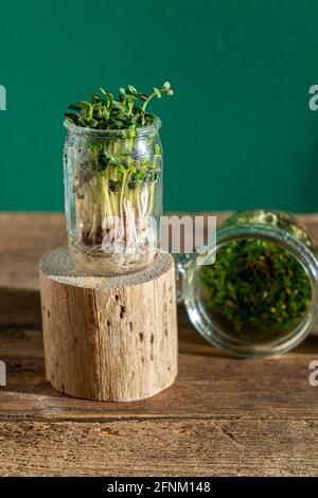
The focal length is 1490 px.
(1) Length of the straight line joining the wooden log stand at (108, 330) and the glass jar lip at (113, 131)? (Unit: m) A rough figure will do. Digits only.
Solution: 0.13
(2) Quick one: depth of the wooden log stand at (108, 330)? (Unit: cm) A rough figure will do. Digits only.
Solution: 95
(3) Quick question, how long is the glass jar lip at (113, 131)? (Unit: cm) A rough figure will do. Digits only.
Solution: 6
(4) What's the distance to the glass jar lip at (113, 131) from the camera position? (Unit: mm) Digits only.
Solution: 933
